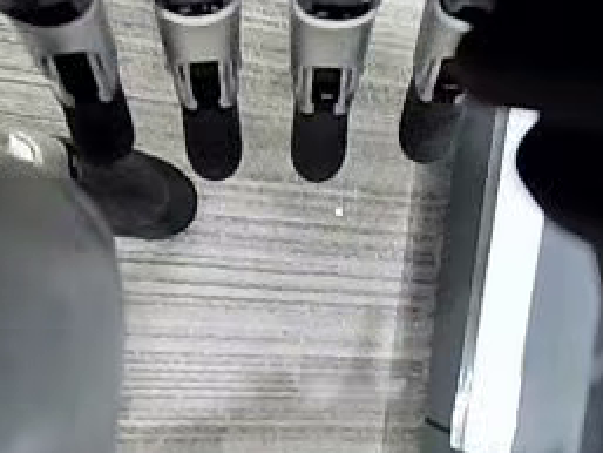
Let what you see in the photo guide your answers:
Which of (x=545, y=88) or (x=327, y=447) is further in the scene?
(x=327, y=447)

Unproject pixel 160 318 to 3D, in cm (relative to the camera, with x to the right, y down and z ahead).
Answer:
(-11.7, 7.7, 60.7)

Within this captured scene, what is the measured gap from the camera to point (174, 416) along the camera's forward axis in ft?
2.000

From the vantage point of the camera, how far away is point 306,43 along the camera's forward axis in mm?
154

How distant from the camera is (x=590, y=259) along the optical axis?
55.0 cm

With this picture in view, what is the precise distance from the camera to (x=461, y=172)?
0.652m

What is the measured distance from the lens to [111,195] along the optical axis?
1.851 ft

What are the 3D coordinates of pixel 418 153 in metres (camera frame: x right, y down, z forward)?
(0.028, -0.017, 0.176)

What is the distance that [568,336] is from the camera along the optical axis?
0.545 m

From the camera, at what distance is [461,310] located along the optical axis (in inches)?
22.53

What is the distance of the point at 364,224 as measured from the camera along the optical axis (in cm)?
66.3

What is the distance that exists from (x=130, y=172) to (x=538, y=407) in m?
0.359

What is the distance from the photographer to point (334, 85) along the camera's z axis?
0.165 meters

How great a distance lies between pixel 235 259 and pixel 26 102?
0.200 m

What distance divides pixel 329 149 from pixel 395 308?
0.509 meters

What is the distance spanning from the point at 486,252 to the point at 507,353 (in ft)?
0.251

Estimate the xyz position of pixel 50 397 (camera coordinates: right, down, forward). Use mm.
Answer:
(-43, 29, 122)

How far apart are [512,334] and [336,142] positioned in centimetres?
39.5

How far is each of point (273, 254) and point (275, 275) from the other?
0.018 metres
